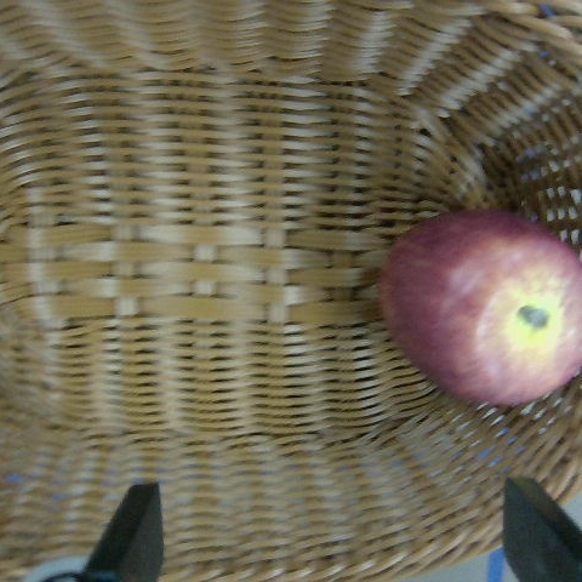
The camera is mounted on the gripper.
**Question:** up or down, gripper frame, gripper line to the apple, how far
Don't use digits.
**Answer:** fifty millimetres up

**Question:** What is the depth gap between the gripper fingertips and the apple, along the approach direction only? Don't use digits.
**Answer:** forty-seven millimetres

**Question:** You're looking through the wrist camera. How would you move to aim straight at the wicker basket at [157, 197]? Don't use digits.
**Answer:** sixty-nine millimetres to the left and ninety millimetres up

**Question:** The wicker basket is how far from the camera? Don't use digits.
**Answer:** two hundred forty-four millimetres

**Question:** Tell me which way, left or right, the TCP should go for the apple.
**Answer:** right

